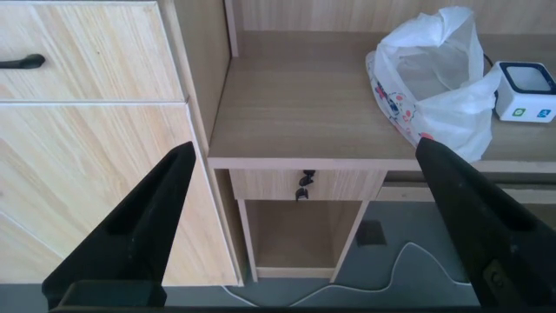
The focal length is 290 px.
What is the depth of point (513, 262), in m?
0.071
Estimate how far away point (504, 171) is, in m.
0.498
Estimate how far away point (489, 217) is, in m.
0.081
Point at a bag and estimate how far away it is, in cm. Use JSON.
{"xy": [429, 74], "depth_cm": 61.3}
